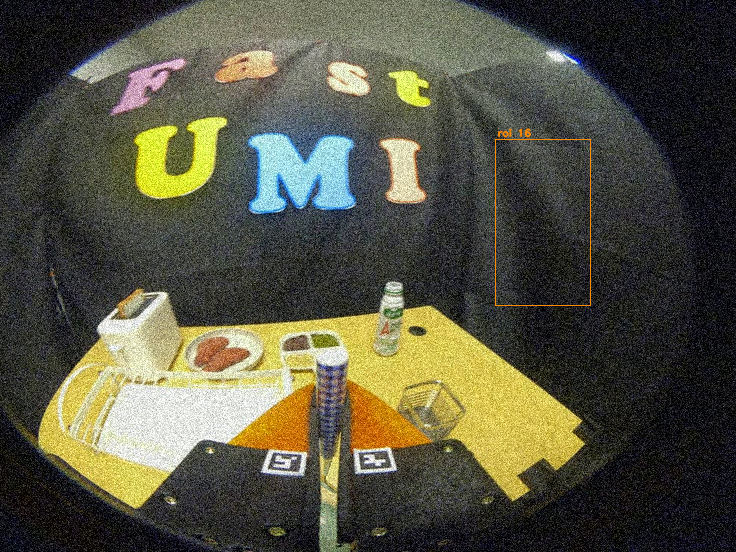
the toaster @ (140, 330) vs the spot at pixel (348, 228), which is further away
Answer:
the spot at pixel (348, 228)
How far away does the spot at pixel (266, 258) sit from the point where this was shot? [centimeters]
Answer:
77.7 cm
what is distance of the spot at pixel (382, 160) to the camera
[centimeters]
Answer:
87.7 cm
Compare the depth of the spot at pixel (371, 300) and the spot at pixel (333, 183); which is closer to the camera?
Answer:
the spot at pixel (333, 183)
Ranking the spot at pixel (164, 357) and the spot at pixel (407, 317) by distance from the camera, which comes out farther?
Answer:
the spot at pixel (407, 317)
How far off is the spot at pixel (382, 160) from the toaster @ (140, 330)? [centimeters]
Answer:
97.9 cm
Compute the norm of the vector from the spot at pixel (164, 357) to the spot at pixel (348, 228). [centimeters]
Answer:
74.4 cm
